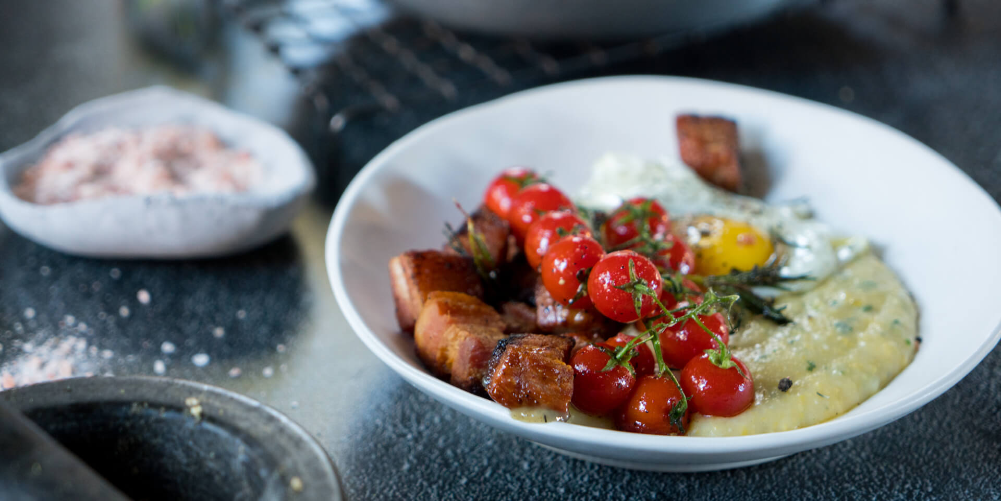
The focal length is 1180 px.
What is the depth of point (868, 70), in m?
0.68
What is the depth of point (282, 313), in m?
0.47
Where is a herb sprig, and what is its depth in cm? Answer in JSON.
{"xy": [748, 286], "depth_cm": 44.1}
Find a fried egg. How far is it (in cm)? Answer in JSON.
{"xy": [725, 221], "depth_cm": 46.9}
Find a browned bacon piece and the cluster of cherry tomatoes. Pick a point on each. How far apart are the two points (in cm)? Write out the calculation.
Browned bacon piece: at (458, 337), depth ≈ 38.1 cm
Cluster of cherry tomatoes: at (626, 298), depth ≈ 37.2 cm
Gap in the image plane ≈ 5.5 cm
Depth gap = 38.1 - 37.2 = 0.9 cm
Distance = √(gap in the image plane² + depth gap²) = √(5.5² + 0.9²) = 5.6 cm
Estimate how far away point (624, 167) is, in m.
0.50
